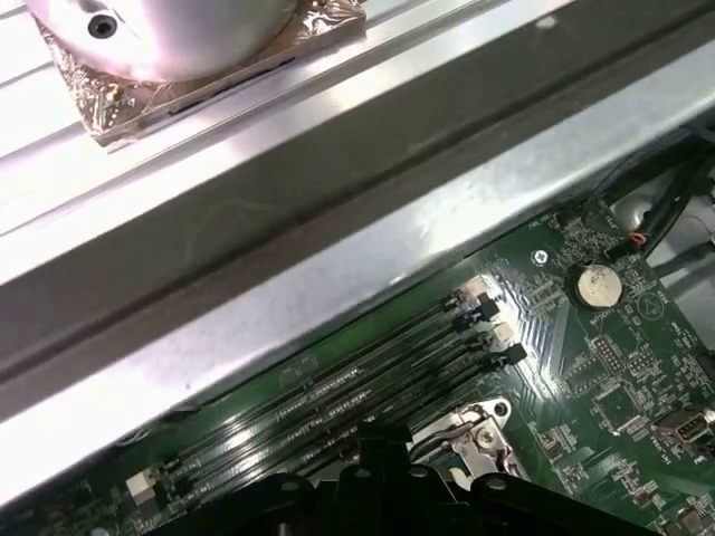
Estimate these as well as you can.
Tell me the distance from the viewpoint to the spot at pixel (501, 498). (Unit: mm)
104 mm

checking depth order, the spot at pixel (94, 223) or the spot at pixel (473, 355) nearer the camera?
The spot at pixel (473, 355)

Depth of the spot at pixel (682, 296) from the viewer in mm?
217 mm

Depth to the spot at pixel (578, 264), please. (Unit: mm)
202 mm

